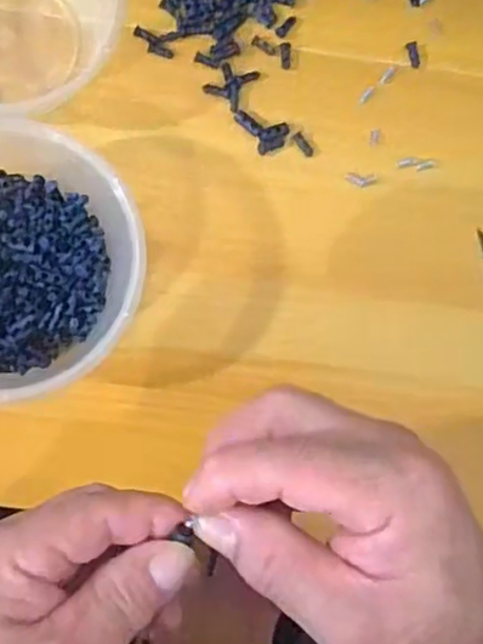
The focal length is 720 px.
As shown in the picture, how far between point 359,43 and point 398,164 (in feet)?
0.275

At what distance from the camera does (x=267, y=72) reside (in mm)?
446

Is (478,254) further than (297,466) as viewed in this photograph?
Yes

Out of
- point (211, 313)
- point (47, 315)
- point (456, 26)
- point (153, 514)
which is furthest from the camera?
point (456, 26)

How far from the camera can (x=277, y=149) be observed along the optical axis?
0.441m

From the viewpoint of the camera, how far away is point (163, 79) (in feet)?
1.421

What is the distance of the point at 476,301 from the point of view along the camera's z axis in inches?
17.79

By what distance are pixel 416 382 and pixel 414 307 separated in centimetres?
4.4

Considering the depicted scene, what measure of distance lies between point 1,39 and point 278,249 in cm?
21.6

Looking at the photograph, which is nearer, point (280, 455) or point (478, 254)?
point (280, 455)

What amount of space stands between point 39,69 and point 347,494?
317 millimetres

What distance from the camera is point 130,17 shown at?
1.406 ft

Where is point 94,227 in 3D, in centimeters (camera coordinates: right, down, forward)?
(-8.4, -5.4, 39.3)

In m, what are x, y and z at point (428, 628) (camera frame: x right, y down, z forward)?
(0.054, 0.091, 0.234)

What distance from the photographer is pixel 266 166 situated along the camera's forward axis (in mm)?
438

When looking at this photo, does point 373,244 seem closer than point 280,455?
No

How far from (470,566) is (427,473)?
0.032 metres

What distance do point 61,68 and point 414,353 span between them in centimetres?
27.3

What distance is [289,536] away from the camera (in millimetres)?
253

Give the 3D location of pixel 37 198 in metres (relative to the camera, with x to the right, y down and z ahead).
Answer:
(-0.116, -0.070, 0.388)

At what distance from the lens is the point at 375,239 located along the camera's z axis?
0.445 metres

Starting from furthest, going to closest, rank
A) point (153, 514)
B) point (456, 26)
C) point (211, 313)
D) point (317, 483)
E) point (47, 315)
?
point (456, 26) → point (211, 313) → point (47, 315) → point (153, 514) → point (317, 483)

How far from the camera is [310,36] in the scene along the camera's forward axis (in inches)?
17.95
